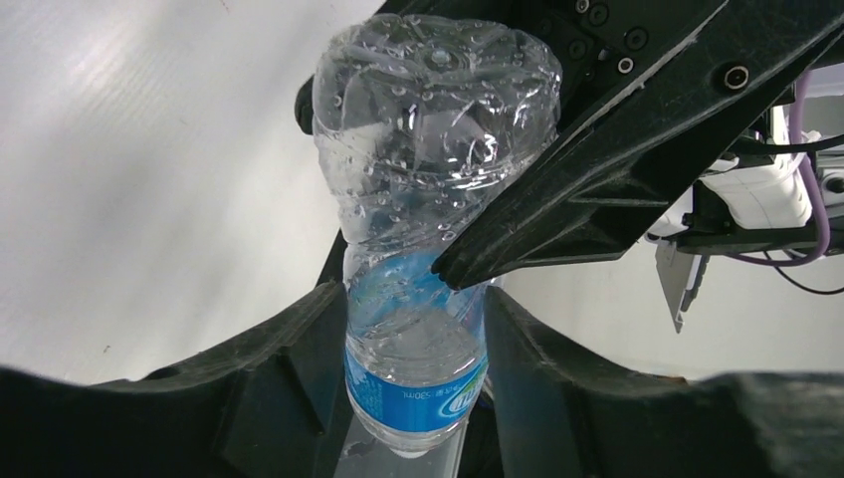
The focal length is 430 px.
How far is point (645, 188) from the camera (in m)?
0.134
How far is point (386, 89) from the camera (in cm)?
9.6
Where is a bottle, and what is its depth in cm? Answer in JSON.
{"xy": [438, 87], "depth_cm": 9.7}
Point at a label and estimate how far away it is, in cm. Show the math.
Location: (414, 408)
Edges: (349, 390), (477, 394)
Span in pixels = sqrt((477 - 349)^2 + (394 - 390)^2) = 128 px
Physical span ≈ 5.1 cm
Distance from the camera = focal length * physical span / span in pixels = 430 * 5.1 / 128 = 17.1 cm
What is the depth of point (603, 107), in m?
0.104
